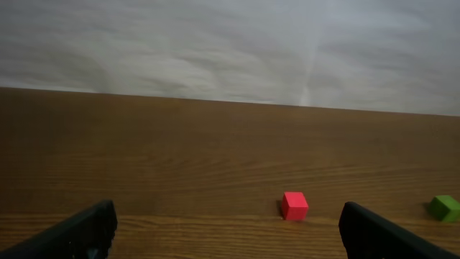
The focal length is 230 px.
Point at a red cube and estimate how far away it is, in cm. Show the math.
Location: (295, 205)
Endpoints: (295, 192), (295, 219)
Size in pixels = 219 − 192 = 27 px
Physical size ≈ 3.6 cm
Distance from the camera = focal length × physical size / size in pixels = 230 × 3.6 / 27 = 30.7 cm
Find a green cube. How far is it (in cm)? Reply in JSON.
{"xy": [444, 206], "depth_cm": 33.2}
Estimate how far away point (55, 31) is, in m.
0.533
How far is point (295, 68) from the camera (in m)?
0.609
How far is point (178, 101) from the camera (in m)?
0.613
